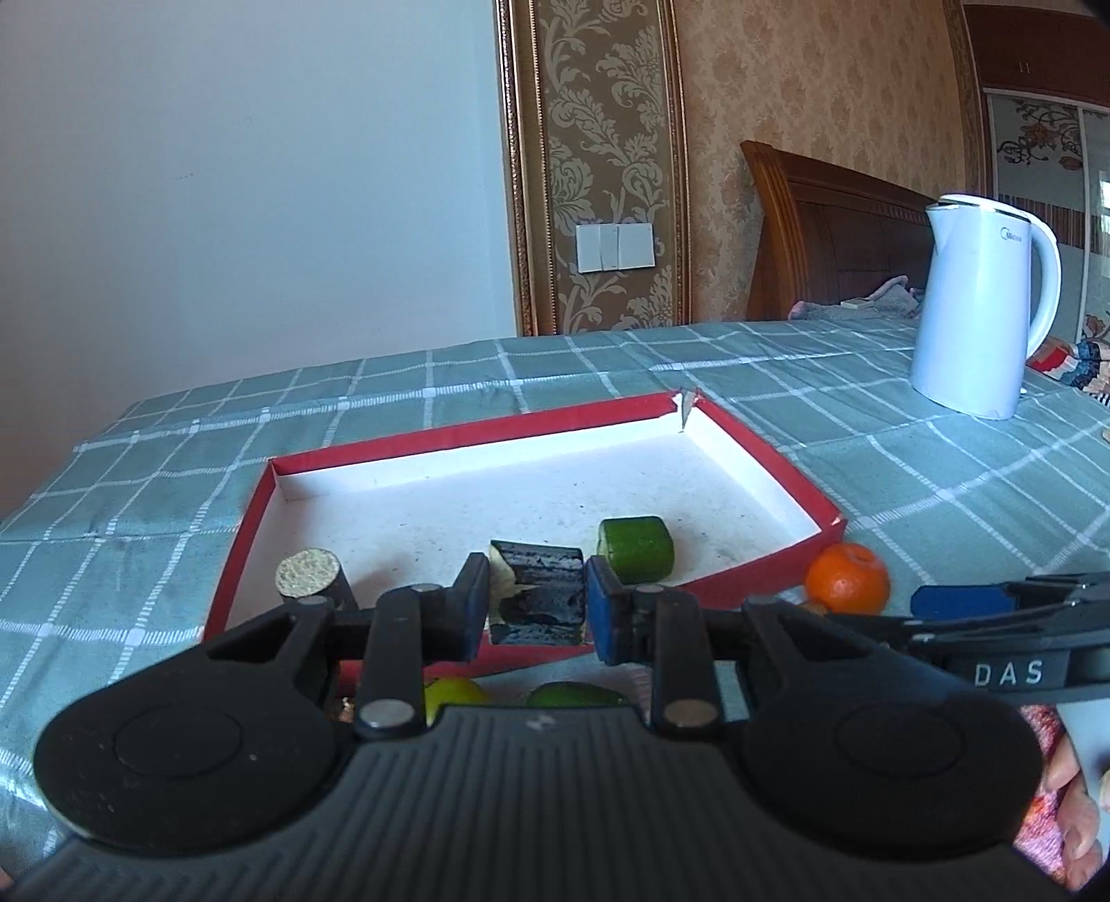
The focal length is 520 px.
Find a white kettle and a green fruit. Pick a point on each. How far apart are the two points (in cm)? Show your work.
White kettle: pixel (977, 336), depth: about 37.3 cm
Green fruit: pixel (637, 546), depth: about 23.3 cm
Gap across the image: about 42.4 cm
Depth gap = 37.3 - 23.3 = 14.0 cm
Distance = sqrt(gap across the image^2 + depth gap^2) = sqrt(42.4^2 + 14.0^2) = 44.7 cm
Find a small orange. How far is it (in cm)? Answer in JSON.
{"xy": [850, 581], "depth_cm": 18.9}
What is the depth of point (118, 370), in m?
0.65
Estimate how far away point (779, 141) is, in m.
1.05
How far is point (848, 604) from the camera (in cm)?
18.6
